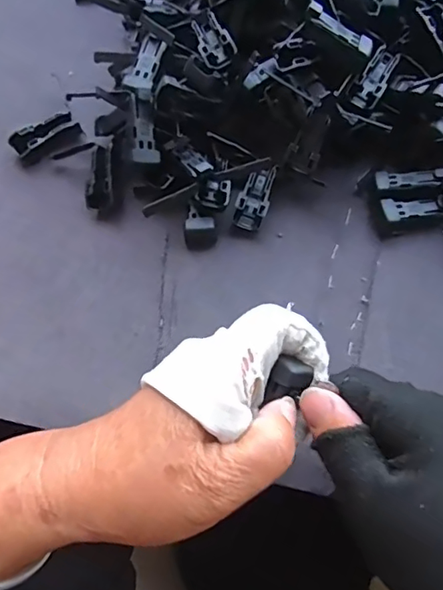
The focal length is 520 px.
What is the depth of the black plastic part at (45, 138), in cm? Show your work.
Endpoints: (17, 154), (78, 122)
Physical size ~ 4.9 cm
Size in the image = sqrt((78 - 17)**2 + (154 - 122)**2) = 69 px
Depth = focal length * physical size / size in the image = 520 * 4.9 / 69 = 36.9 cm
